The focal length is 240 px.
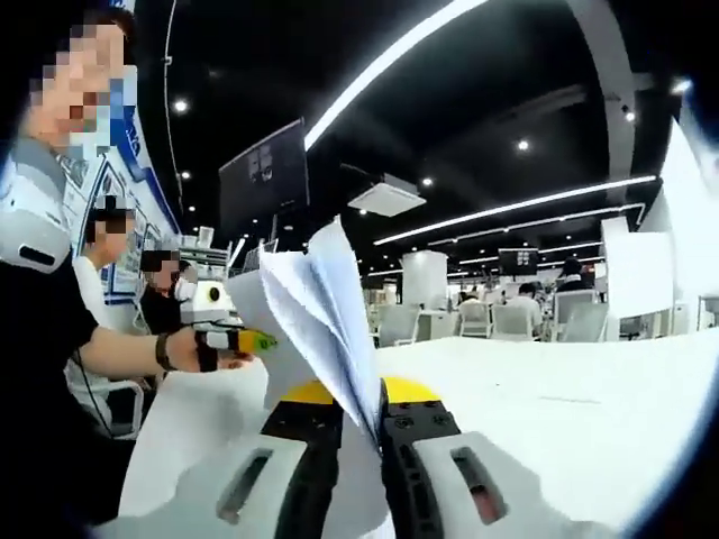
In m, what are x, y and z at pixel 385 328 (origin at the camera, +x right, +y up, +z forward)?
(0.307, -0.660, 2.734)

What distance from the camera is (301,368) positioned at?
0.265 m

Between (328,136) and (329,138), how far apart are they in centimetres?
4.1

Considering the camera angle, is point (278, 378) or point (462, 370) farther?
point (462, 370)

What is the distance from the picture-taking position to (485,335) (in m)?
3.083

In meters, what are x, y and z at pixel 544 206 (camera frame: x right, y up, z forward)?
(3.764, 1.362, 3.604)

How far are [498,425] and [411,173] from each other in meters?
3.570

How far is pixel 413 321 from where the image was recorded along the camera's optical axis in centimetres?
246.8

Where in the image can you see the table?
(562,393)

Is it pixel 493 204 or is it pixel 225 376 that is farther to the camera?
pixel 493 204

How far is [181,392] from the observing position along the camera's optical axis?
0.934ft

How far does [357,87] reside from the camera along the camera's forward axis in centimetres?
147.0

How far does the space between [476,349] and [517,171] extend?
330.8cm

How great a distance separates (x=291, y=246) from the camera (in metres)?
5.636

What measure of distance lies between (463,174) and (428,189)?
27.28 inches

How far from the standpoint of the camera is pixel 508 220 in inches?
178.97

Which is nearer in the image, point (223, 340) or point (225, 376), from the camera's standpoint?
point (223, 340)

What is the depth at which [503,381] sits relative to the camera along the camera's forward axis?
1.348 ft

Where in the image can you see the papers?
(320, 303)
